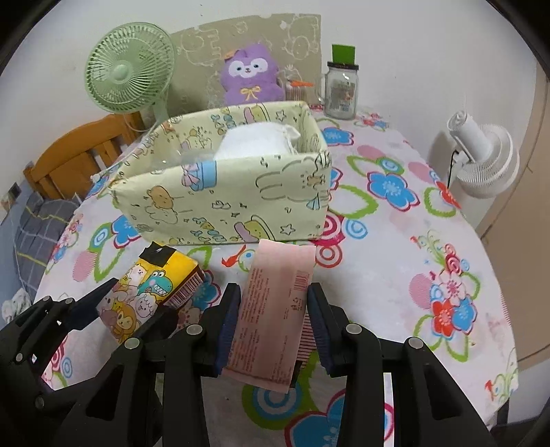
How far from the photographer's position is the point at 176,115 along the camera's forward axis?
52.8 cm

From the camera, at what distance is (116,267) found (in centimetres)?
20.8

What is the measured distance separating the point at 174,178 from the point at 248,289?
0.097 meters

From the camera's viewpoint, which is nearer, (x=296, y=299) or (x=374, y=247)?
(x=296, y=299)

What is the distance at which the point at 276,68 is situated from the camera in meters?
0.390

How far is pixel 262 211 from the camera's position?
175 mm

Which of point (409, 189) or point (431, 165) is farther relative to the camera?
point (431, 165)

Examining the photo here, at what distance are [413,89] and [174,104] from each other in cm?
73.5

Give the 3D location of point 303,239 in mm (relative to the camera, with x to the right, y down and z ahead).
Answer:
(30, 4, 206)

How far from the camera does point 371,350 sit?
0.062 meters

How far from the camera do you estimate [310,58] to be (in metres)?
0.411

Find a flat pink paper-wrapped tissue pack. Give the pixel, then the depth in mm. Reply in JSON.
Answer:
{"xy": [275, 309], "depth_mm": 116}

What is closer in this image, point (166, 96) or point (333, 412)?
point (333, 412)

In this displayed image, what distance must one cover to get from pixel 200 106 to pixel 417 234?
62.4 centimetres

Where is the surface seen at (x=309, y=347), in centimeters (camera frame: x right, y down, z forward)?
(2.8, 8.8, 14.9)

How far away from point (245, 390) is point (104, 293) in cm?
12.6

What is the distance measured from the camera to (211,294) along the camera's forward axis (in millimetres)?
184

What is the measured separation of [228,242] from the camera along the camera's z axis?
0.688ft
